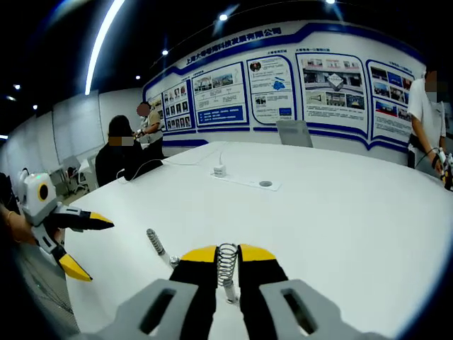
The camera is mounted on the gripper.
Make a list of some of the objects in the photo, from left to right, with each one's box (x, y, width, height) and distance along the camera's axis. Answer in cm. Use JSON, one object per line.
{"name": "white power adapter", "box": [214, 164, 12, 14], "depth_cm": 51.8}
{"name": "gray office chair", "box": [277, 120, 36, 27], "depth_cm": 128.4}

